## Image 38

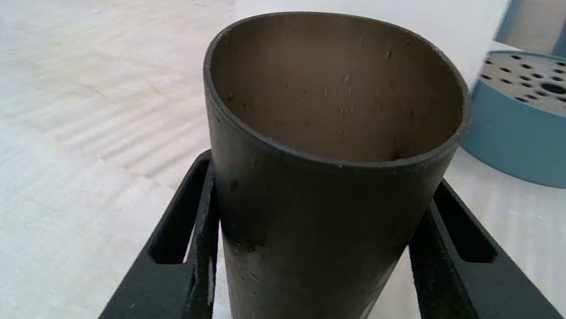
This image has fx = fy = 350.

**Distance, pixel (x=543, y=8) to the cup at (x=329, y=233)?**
1301 mm.

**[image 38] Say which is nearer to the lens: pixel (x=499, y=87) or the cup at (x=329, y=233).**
The cup at (x=329, y=233).

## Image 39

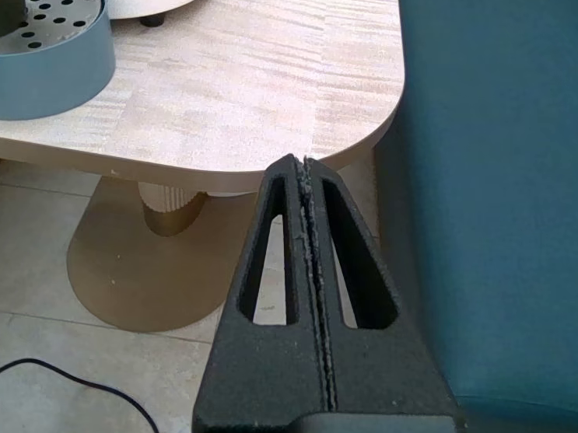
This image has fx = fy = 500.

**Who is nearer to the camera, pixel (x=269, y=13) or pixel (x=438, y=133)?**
Pixel (x=269, y=13).

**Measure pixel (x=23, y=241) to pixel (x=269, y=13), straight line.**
909 mm.

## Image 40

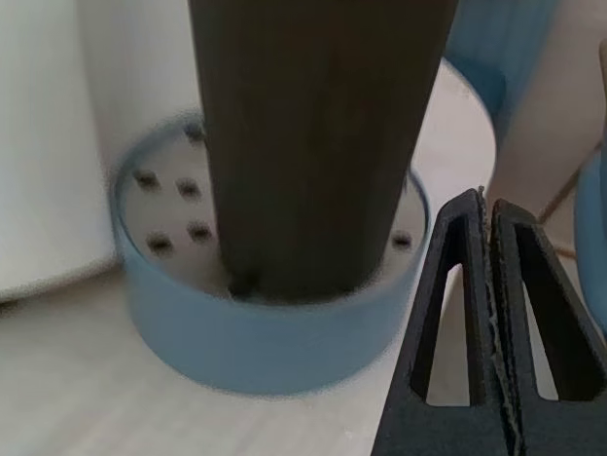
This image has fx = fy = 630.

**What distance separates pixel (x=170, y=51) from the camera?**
267 mm.

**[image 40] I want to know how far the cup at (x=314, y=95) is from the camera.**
191 mm.

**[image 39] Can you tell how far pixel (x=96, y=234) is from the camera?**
1131 mm.

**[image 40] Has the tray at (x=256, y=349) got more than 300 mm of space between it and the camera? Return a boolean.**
False

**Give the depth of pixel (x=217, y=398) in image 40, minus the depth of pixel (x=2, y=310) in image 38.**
101 mm.

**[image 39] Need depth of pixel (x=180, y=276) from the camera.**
1096 mm.

